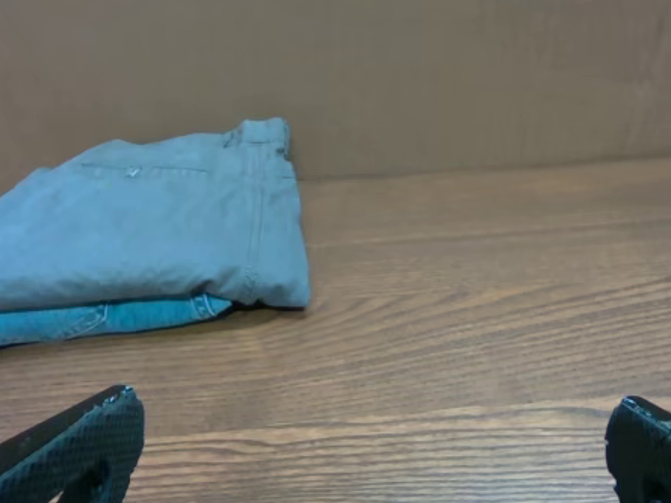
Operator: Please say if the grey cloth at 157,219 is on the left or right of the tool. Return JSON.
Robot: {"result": "left"}
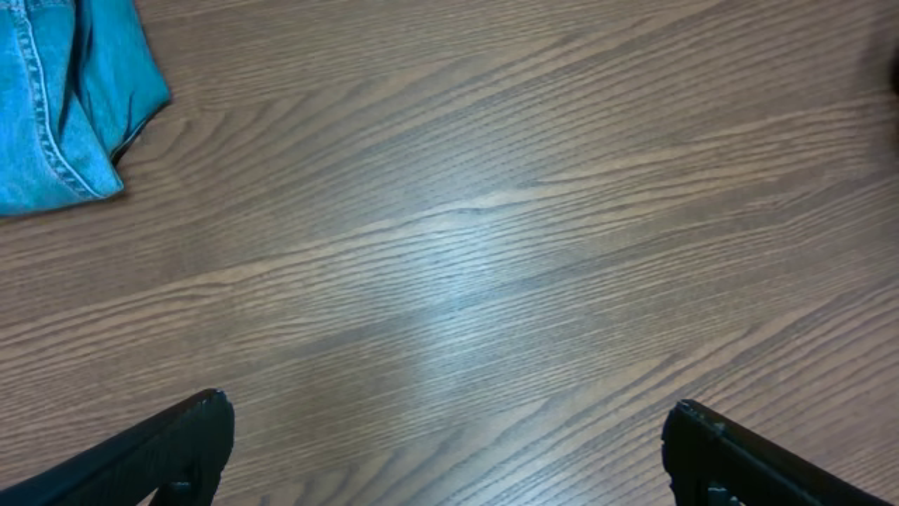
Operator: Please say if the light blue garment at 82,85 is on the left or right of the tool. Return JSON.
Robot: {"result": "left"}
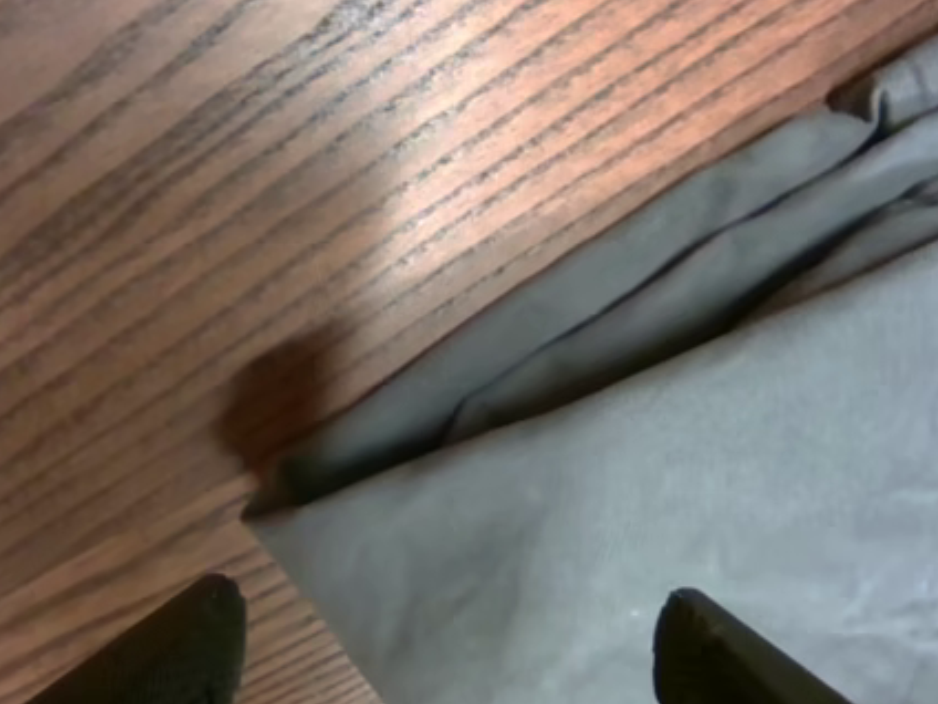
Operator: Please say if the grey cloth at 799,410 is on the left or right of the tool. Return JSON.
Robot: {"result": "right"}
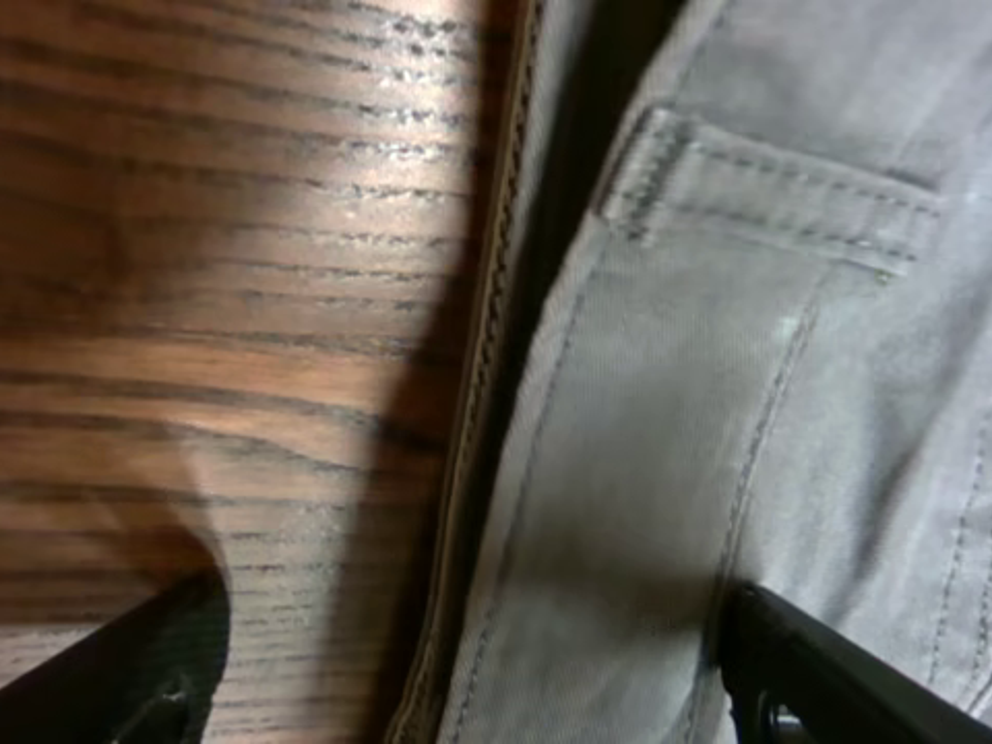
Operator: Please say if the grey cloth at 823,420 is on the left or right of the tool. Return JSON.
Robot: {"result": "right"}
